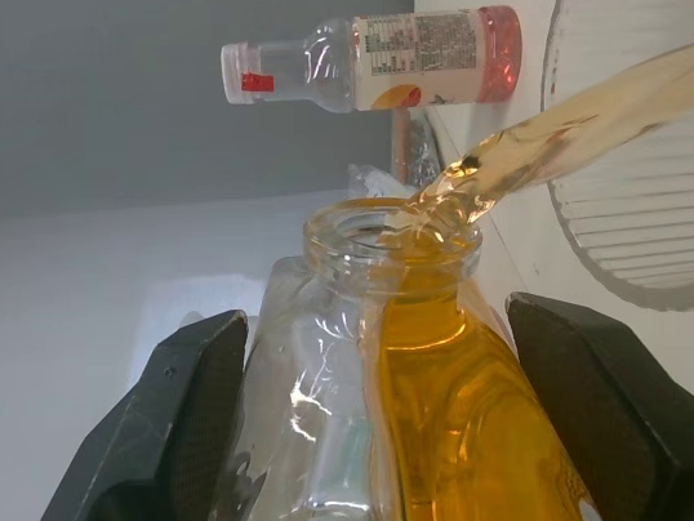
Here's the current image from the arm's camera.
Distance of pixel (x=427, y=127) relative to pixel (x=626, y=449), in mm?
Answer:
~513 millimetres
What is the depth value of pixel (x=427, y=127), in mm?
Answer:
~548 millimetres
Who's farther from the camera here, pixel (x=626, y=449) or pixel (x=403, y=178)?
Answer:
pixel (x=403, y=178)
